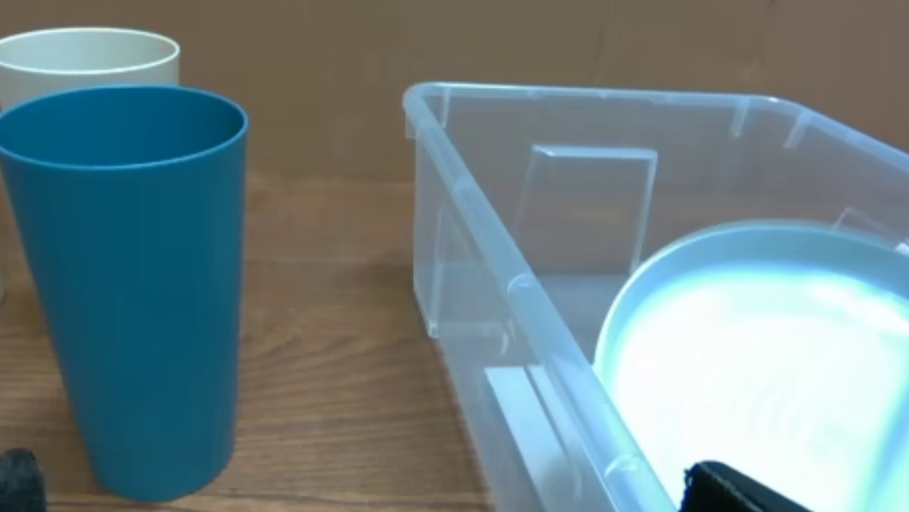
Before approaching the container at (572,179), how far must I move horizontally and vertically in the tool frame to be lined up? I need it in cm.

13.3 cm right, 7.0 cm down

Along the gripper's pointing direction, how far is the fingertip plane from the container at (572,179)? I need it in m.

0.331 m

